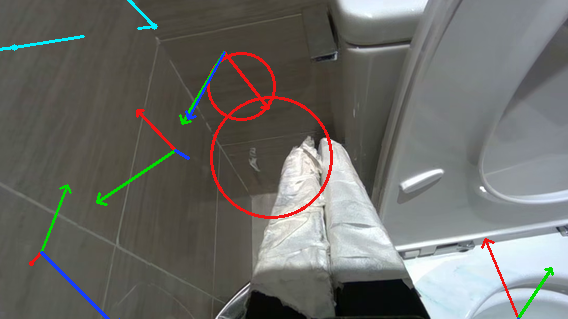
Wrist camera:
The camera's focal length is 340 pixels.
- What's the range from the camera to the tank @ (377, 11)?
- about 10.5 inches
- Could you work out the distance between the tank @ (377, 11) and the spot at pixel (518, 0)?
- about 3.6 inches
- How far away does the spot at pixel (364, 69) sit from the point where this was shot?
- about 11.9 inches
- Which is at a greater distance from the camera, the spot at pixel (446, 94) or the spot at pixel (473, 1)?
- the spot at pixel (446, 94)
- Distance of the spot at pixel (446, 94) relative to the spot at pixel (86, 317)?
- about 15.1 inches
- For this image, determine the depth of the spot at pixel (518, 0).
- about 8.6 inches
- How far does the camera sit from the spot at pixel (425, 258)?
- about 18.4 inches
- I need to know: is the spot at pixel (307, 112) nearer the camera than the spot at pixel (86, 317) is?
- no
